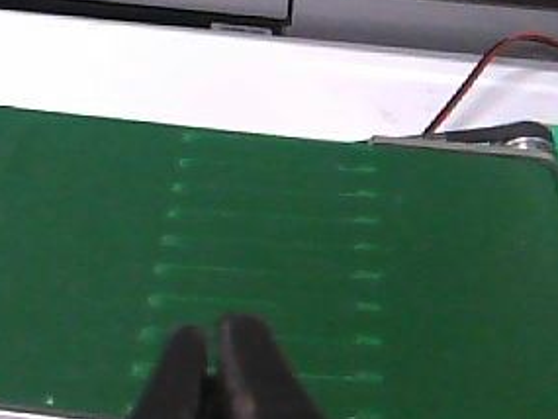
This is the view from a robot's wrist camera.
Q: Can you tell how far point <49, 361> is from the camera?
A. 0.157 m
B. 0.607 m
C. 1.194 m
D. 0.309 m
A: D
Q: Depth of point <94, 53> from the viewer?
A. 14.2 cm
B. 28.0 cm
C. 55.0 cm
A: C
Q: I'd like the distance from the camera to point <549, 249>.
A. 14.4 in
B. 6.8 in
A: A
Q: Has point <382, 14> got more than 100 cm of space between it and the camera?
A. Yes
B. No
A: B
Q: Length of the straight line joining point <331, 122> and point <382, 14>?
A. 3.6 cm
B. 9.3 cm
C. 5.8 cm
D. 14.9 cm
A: B
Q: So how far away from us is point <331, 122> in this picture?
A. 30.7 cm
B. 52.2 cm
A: B
